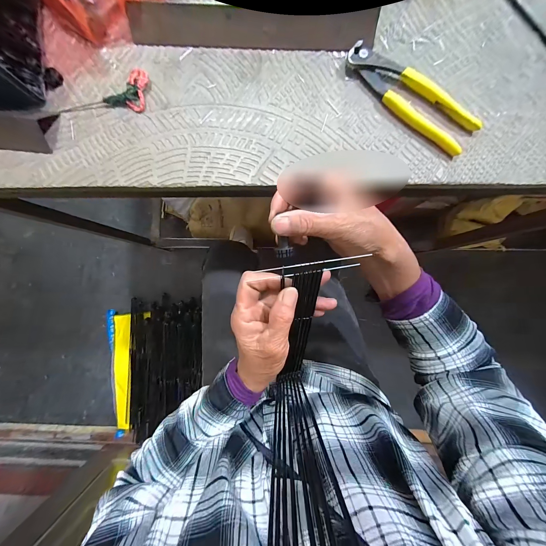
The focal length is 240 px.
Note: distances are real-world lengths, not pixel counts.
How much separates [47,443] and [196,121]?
1606 mm

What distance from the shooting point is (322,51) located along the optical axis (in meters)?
0.285

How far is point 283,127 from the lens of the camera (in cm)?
28.0

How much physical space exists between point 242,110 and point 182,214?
2.777ft

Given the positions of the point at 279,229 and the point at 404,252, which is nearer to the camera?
the point at 279,229

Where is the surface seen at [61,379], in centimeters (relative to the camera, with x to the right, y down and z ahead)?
(-99.8, 50.2, 112.9)

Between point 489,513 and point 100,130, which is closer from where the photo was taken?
point 489,513

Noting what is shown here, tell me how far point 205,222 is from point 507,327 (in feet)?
4.943

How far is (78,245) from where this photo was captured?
1051 mm

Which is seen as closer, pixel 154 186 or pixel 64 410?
pixel 154 186

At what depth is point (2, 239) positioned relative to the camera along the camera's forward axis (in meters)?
1.209

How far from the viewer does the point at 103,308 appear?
3.606 ft

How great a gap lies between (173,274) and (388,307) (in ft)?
3.288

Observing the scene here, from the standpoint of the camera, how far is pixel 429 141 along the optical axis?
27.6 cm

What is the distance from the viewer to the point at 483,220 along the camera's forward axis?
88.9 centimetres

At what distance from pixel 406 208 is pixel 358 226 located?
0.985 meters

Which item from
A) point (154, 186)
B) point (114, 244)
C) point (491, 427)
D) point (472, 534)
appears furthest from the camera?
point (114, 244)

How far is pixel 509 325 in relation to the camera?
3.763 feet

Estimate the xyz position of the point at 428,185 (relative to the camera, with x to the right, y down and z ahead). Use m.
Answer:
(0.180, -0.101, 0.277)

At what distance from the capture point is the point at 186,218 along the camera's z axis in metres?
1.053

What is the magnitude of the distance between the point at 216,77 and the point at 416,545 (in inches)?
17.73

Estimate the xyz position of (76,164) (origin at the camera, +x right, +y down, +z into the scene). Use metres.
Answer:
(-0.235, -0.129, 0.285)

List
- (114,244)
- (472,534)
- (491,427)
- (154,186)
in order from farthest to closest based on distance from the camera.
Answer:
(114,244), (154,186), (491,427), (472,534)
